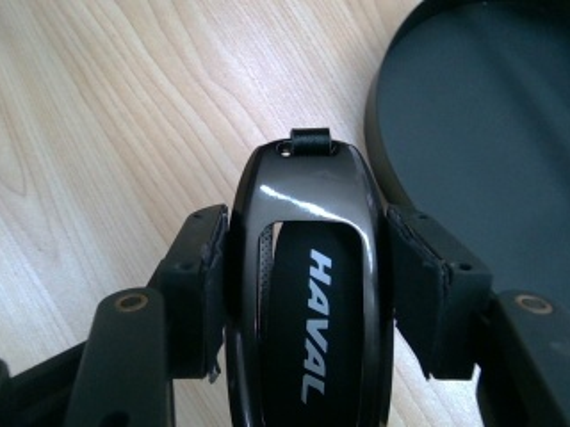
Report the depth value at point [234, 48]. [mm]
About 218 millimetres
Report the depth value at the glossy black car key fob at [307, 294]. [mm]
About 81 millimetres
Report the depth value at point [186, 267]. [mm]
About 70 millimetres
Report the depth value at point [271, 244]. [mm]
About 80 millimetres
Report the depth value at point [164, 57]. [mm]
About 217 millimetres
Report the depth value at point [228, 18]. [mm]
About 221 millimetres
